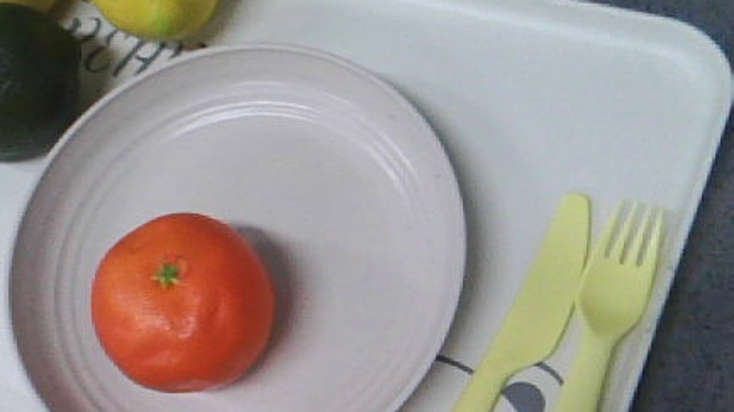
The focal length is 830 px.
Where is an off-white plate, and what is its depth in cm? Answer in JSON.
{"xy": [282, 141], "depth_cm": 38.8}
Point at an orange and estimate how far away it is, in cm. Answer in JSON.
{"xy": [183, 297], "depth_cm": 30.6}
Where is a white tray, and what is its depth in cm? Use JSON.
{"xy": [553, 95], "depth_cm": 36.4}
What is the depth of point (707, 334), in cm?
32.3
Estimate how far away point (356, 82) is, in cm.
37.6
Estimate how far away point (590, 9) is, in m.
0.36
